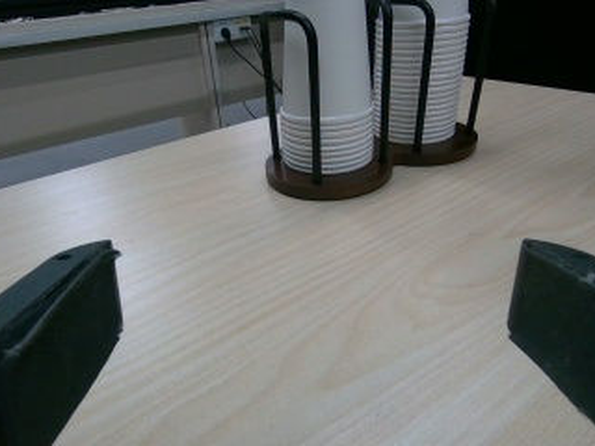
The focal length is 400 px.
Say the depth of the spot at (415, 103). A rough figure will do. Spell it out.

Thirty-four centimetres.

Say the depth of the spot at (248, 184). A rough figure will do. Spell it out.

Thirty-three centimetres.

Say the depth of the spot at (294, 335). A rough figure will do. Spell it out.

Nineteen centimetres.

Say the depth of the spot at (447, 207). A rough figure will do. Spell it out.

Twenty-nine centimetres.

